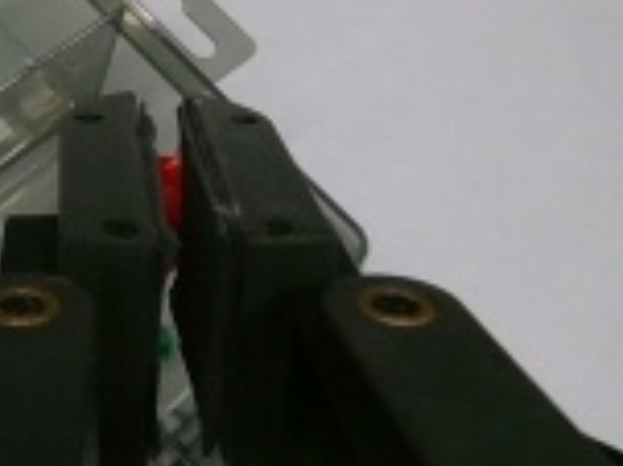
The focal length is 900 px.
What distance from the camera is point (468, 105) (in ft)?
0.783

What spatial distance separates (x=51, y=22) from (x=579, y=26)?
5.95 inches

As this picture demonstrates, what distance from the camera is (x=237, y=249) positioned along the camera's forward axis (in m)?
0.065

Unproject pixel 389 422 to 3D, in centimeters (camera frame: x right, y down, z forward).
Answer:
(0.4, 1.0, 5.2)

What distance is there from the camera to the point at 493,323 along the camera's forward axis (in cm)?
21.5

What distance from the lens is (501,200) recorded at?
9.06 inches

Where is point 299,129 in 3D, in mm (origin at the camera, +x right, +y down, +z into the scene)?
(-4, -25, 217)

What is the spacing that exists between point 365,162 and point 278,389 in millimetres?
155

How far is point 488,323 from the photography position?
0.214 metres

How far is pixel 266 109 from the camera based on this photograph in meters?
0.215

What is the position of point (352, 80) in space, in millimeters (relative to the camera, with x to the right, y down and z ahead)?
(9, -38, 229)

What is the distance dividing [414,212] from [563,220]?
0.039 m

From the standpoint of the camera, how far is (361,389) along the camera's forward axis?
0.054 meters

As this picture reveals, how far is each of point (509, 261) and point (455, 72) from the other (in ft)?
0.171

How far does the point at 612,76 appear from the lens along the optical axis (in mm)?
261

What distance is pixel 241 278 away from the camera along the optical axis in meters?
0.065
